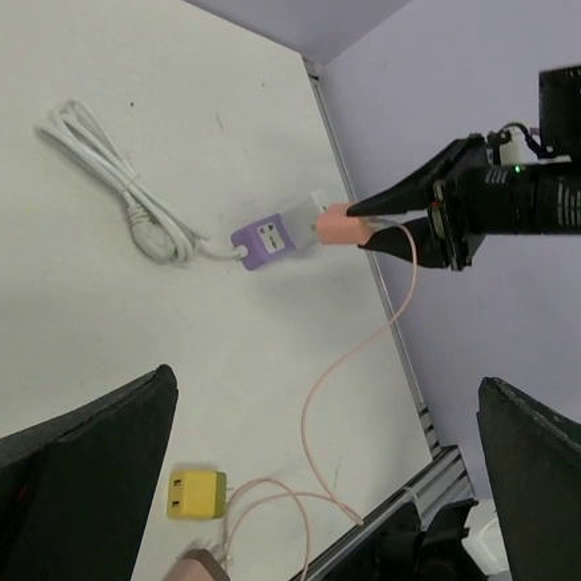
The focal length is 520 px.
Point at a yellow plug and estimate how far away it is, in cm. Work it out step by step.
Pixel: (196, 489)
Edges: (169, 492), (226, 495)
Span in pixels = √((226 − 169)² + (495 − 492)²) = 57 px
Physical span ≈ 5.0 cm
Depth = focal length × physical span / span in pixels = 520 × 5.0 / 57 = 45.6 cm
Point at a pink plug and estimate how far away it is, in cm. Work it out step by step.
Pixel: (336, 227)
Edges: (316, 223), (368, 223)
Span in pixels = 368 − 316 = 52 px
Physical span ≈ 4.7 cm
Depth = focal length × physical span / span in pixels = 520 × 4.7 / 52 = 47.0 cm
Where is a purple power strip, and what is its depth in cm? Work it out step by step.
Pixel: (267, 240)
Edges: (253, 222), (272, 262)
Span in pixels = √((272 − 253)² + (262 − 222)²) = 44 px
Physical span ≈ 5.0 cm
Depth = focal length × physical span / span in pixels = 520 × 5.0 / 44 = 59.1 cm
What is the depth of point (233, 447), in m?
0.53
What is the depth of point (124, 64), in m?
0.56
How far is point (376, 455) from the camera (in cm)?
71.9
